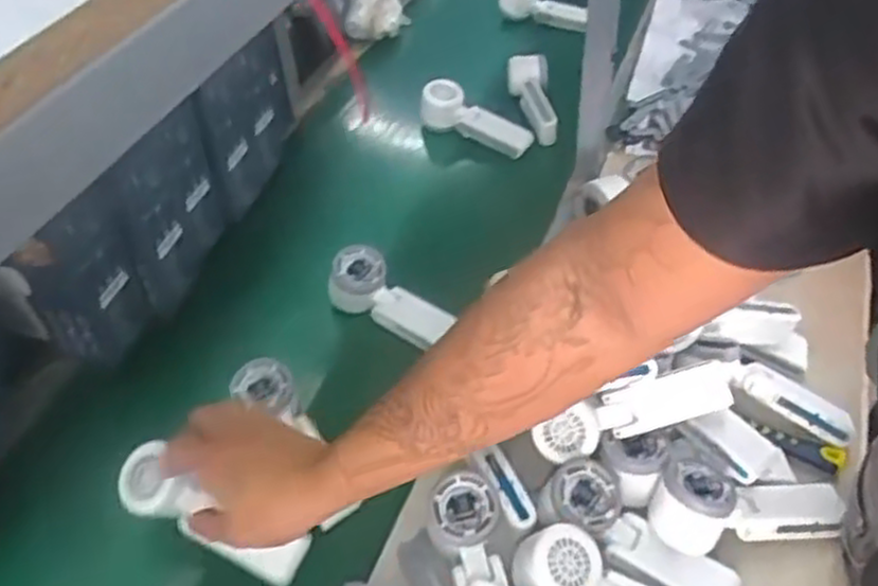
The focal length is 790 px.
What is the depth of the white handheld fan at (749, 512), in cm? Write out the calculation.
Endpoints: (650, 501), (839, 533)
Physical size ~ 15.6 cm
Apparent size = sqrt((839 - 650)**2 + (533 - 501)**2) = 192 px
Depth = focal length * physical size / apparent size = 790 * 15.6 / 192 = 64.2 cm
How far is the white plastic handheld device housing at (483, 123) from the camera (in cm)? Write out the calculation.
Endpoints: (420, 98), (534, 137)
Physical size ~ 16.4 cm
Apparent size = sqrt((534 - 420)**2 + (137 - 98)**2) = 120 px
Depth = focal length * physical size / apparent size = 790 * 16.4 / 120 = 108.0 cm
